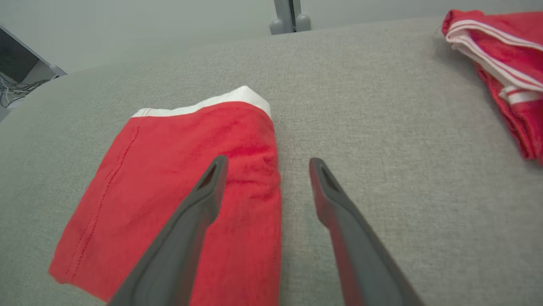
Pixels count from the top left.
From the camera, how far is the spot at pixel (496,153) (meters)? 0.153 m
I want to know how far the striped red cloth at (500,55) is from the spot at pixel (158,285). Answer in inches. 11.4 in
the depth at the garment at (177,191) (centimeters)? 14.5 cm
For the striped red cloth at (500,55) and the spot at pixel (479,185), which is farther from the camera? the striped red cloth at (500,55)
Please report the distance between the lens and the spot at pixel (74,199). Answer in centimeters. 22.5 cm
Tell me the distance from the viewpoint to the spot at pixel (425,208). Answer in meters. 0.146 m
